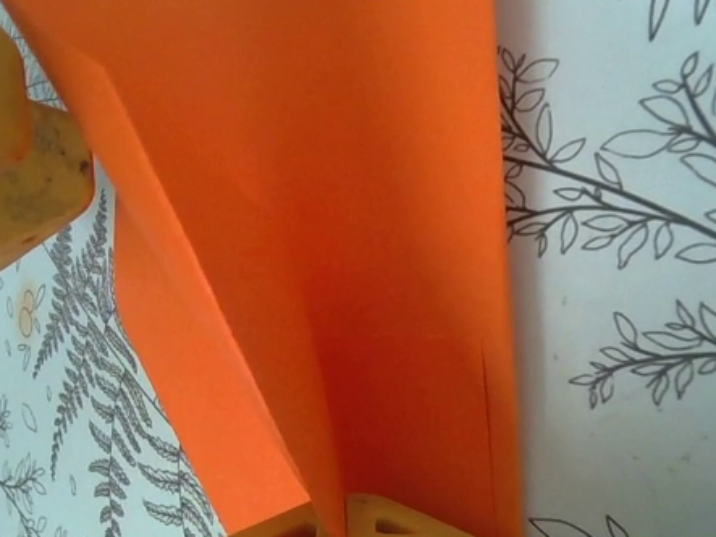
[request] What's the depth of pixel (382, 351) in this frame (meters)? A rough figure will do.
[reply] From the lens, pixel (382, 351) is about 0.09 meters away.
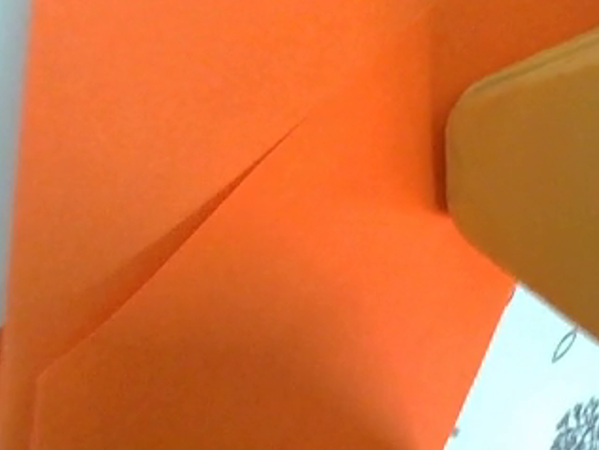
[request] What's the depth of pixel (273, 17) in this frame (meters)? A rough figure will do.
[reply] From the lens, pixel (273, 17) is about 0.07 meters away.
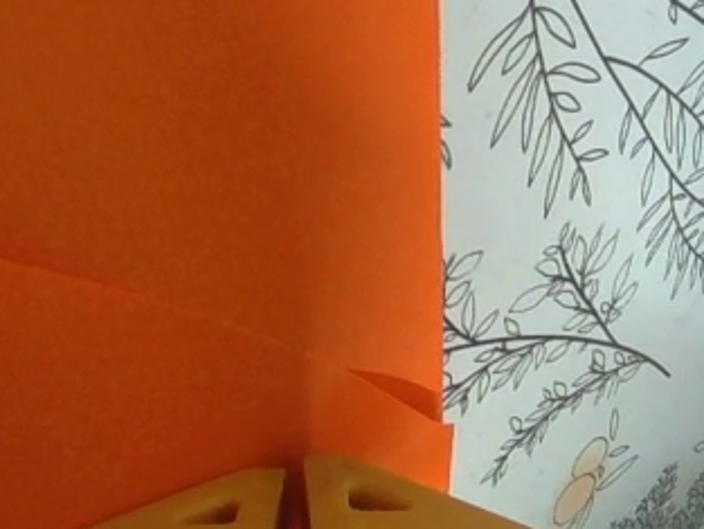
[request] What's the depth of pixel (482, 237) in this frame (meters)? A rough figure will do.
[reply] From the lens, pixel (482, 237) is about 0.10 meters away.
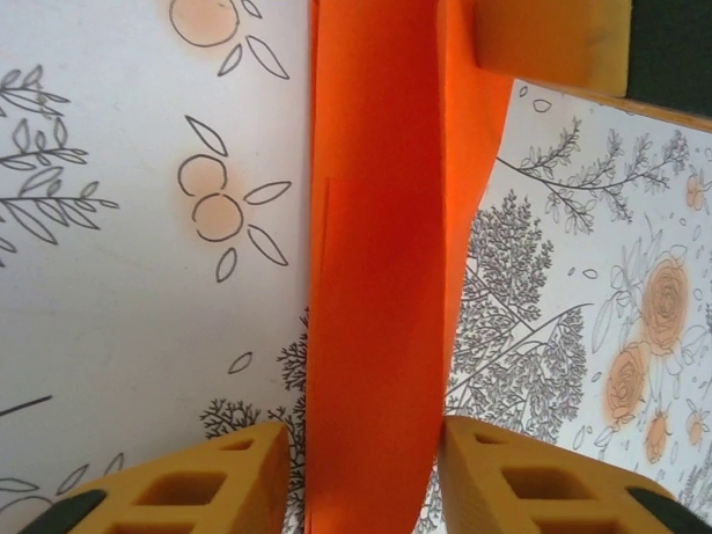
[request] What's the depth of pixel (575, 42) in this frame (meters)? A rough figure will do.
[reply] From the lens, pixel (575, 42) is about 0.07 meters away.
